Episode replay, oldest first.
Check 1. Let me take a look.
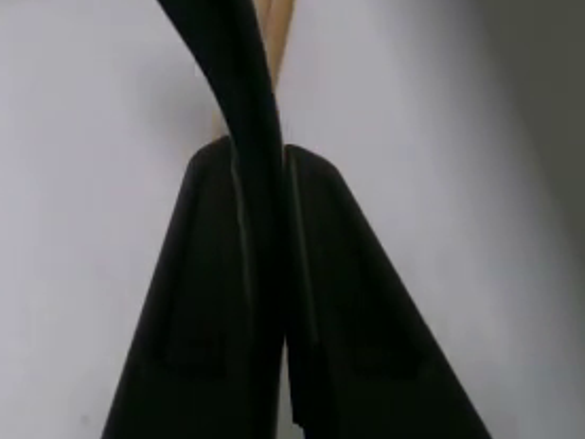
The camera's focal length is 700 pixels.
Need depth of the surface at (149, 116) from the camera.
0.23 m
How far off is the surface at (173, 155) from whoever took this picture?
0.23 m
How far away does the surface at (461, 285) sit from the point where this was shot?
0.25 m
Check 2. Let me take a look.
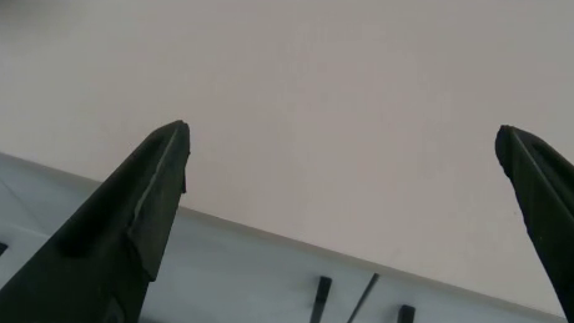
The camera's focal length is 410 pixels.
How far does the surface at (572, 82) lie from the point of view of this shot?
0.43 m
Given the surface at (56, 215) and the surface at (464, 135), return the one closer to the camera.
the surface at (464, 135)
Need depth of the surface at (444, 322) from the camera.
0.38 m
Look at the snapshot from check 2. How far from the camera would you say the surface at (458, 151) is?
0.37 m
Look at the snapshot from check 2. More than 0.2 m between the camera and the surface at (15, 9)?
yes
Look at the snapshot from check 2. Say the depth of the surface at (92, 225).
0.08 m
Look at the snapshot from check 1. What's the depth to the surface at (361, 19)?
0.26 m
